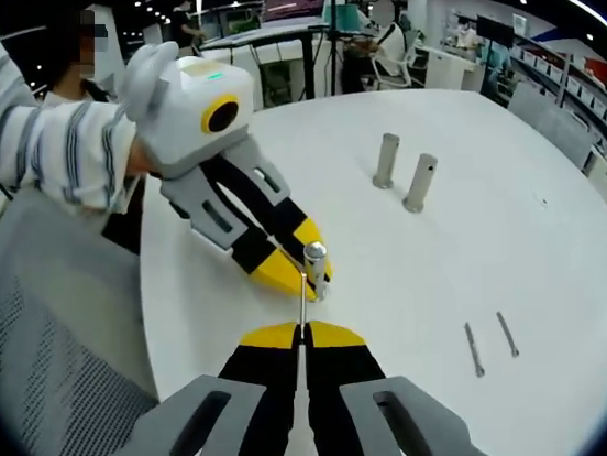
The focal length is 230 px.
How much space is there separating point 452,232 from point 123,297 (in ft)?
1.152

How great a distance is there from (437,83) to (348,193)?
11.325 ft

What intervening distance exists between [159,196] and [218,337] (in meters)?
0.217

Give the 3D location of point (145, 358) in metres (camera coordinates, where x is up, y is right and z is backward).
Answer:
(-0.124, -0.146, -0.156)

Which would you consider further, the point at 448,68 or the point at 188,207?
the point at 448,68

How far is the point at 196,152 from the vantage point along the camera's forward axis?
0.421 feet

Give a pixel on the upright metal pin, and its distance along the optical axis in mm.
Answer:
(315,263), 137 mm

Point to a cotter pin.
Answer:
(302,305)

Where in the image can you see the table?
(549, 226)

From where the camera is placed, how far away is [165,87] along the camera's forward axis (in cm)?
9.2

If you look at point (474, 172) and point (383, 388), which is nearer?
point (383, 388)

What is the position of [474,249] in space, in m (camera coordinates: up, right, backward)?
(-0.025, 0.185, -0.203)

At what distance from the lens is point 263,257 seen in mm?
147

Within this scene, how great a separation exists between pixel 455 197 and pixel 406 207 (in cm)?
8.4

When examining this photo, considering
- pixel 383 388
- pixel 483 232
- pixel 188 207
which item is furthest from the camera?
pixel 483 232

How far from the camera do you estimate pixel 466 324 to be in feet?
0.507

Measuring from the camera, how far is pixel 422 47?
2290mm

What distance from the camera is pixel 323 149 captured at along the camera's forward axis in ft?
1.073

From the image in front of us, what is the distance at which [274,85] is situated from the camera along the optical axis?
2.027 m

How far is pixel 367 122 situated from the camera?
38.7cm
